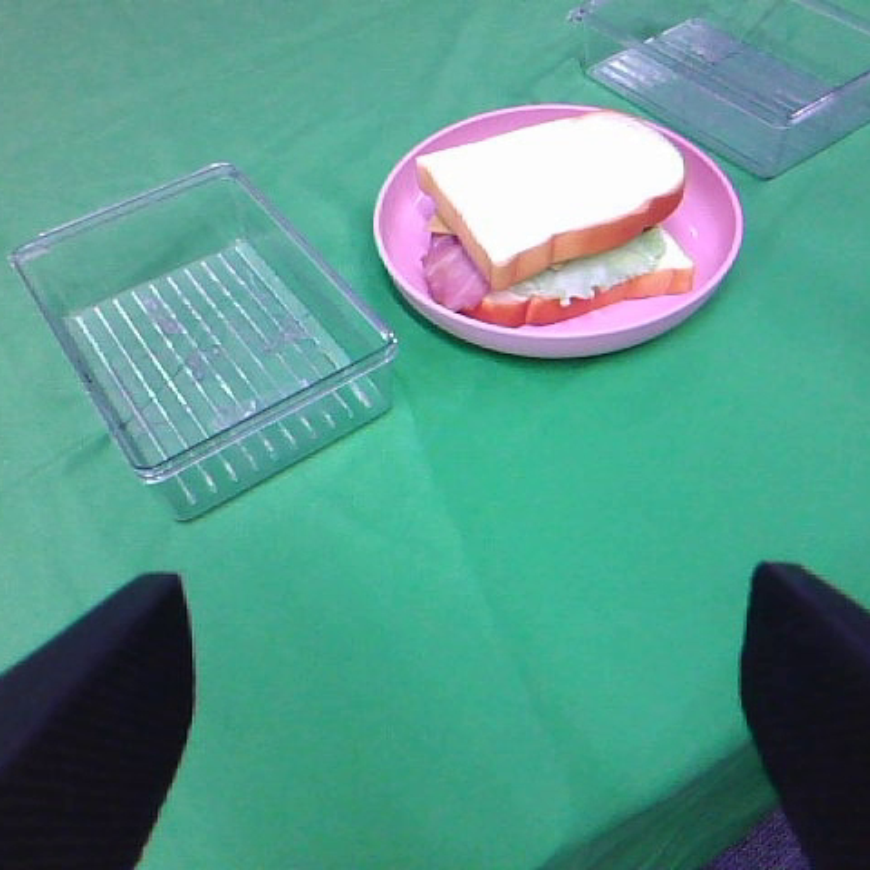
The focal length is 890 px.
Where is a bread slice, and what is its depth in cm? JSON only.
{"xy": [533, 198], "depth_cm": 48.1}
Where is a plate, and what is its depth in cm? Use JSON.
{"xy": [707, 218], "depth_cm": 52.2}
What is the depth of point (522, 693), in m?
0.363
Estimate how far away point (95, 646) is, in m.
0.095
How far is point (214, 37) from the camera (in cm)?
72.1
